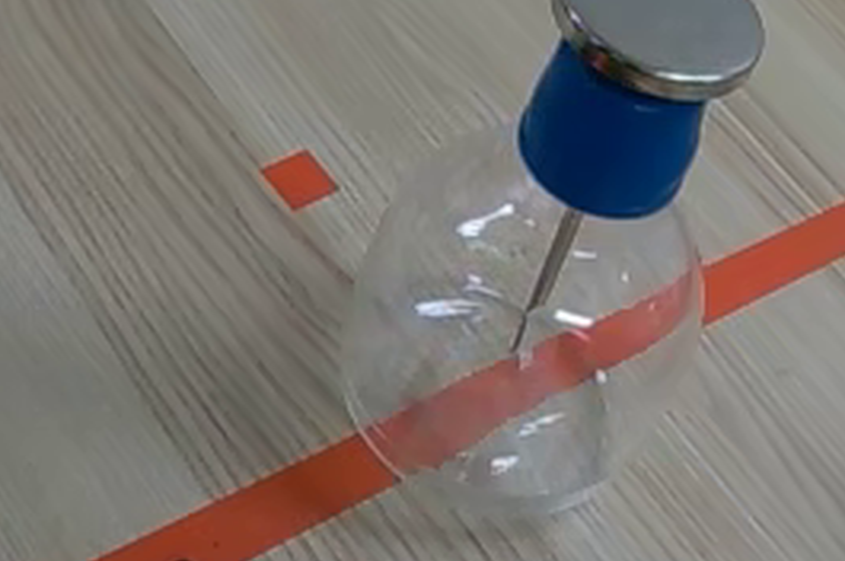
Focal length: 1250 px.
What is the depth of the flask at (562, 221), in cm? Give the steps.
True size ≈ 7.7 cm
Endpoints: (441, 154), (700, 298)
Apparent size = √((700 − 441)² + (298 − 154)²) = 296 px
Distance = focal length × true size ÷ apparent size = 1250 × 7.7 ÷ 296 = 32.5 cm
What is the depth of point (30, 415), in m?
0.34
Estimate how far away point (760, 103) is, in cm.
49.8
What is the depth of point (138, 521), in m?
0.34
